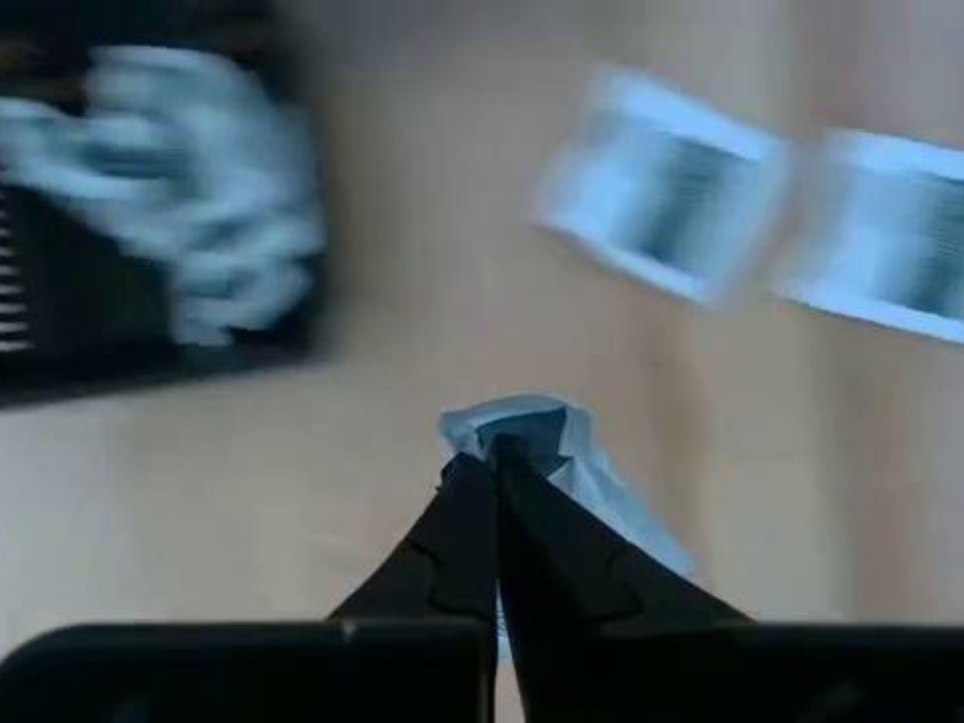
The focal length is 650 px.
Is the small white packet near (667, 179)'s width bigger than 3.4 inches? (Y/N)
N.
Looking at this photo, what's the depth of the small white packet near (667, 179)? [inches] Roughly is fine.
8 inches.
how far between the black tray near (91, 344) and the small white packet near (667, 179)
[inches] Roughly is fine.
8 inches.
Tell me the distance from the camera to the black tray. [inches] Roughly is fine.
9 inches.
